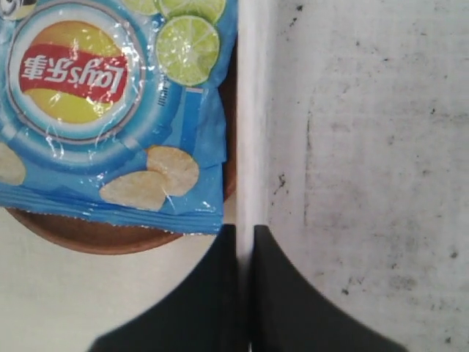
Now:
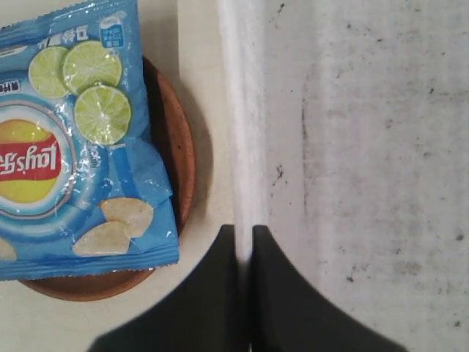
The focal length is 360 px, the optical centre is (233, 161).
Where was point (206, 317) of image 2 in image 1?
on the gripper
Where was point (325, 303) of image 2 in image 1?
on the gripper
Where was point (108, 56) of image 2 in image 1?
out of view
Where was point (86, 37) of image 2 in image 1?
out of view
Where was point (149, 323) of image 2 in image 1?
on the gripper
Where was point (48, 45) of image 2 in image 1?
out of view
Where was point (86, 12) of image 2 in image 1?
out of view
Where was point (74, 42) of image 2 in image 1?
out of view
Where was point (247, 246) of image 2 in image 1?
moved
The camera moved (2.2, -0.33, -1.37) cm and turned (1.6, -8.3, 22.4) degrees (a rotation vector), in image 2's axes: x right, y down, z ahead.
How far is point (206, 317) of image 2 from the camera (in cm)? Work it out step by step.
Match in image 1: it moves with the camera, so can't triangulate
Estimated depth ≈ 6.5 cm
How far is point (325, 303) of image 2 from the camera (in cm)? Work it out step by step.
Match in image 1: it moves with the camera, so can't triangulate
Estimated depth ≈ 7.3 cm
